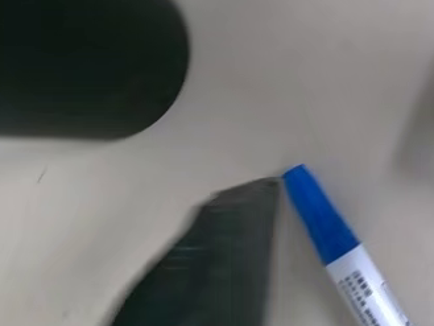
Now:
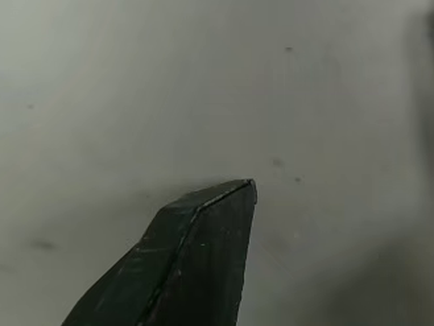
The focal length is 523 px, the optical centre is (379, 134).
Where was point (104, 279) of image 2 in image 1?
on the gripper
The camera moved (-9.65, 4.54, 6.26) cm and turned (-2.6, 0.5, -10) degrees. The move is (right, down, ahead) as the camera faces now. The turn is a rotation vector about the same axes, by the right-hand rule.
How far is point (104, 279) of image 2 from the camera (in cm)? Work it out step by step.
Match in image 1: it moves with the camera, so can't triangulate
Depth by eye ~ 6.5 cm
